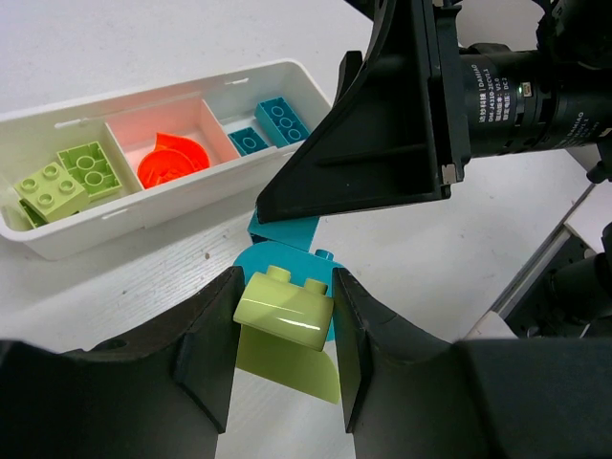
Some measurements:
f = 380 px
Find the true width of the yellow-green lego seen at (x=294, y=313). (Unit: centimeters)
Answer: 1.9 cm.
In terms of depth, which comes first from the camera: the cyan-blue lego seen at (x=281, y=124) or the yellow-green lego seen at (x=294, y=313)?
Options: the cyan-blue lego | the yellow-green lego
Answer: the yellow-green lego
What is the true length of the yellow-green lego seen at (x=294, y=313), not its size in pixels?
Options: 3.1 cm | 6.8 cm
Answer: 3.1 cm
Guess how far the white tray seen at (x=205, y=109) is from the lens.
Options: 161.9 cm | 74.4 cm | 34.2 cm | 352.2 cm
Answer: 34.2 cm
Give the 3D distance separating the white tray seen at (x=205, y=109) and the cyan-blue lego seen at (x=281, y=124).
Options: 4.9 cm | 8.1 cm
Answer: 8.1 cm
